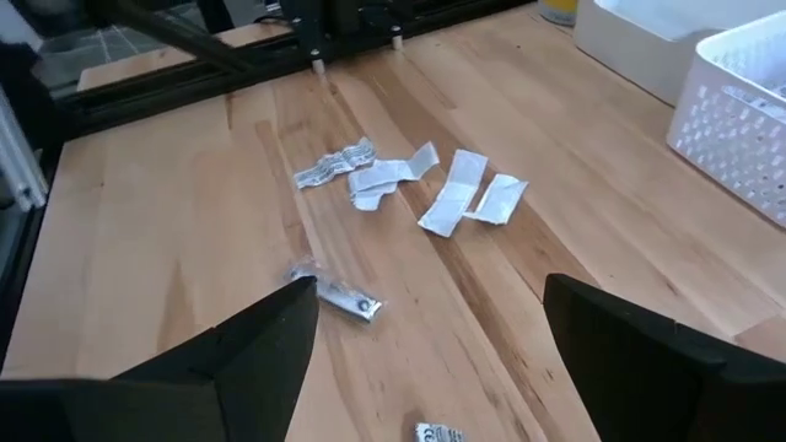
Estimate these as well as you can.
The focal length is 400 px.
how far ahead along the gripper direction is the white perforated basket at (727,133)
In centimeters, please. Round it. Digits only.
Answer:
20
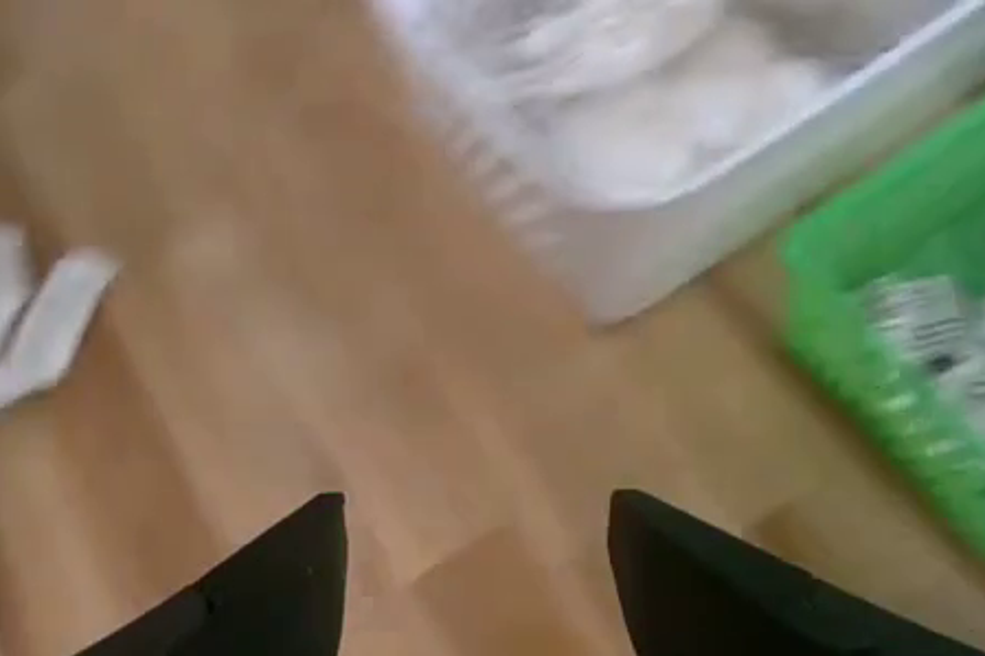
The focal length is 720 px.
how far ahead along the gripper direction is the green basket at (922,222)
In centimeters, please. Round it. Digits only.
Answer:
12
